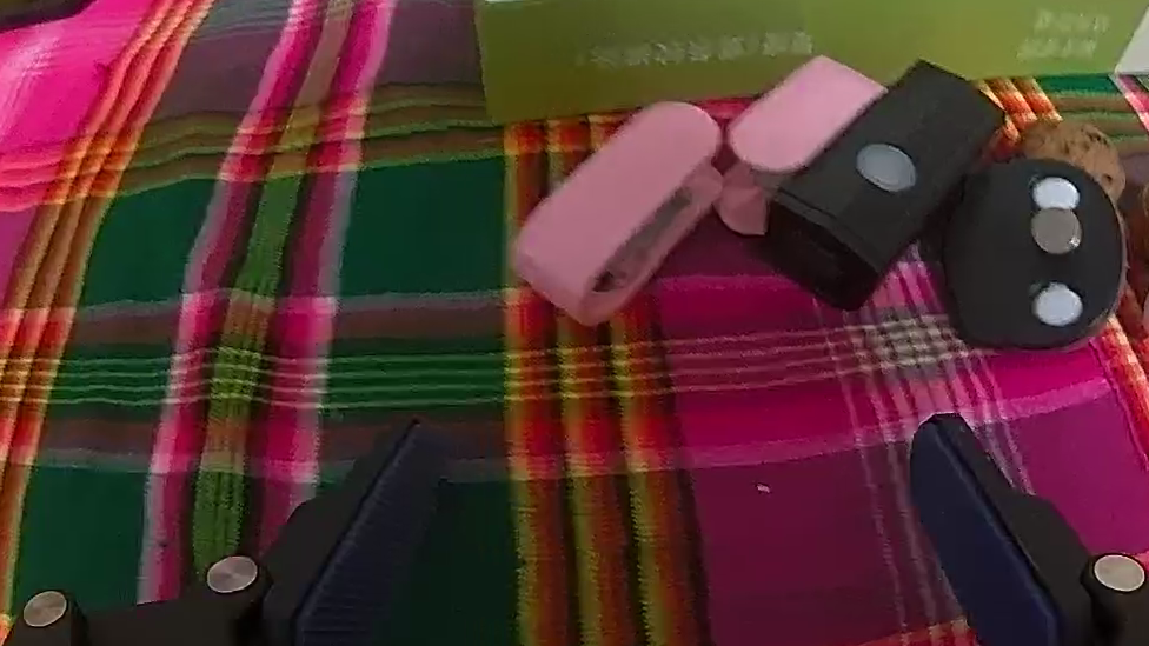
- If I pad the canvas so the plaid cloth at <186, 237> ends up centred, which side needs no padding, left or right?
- Right
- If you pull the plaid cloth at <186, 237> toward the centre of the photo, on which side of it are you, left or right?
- Right
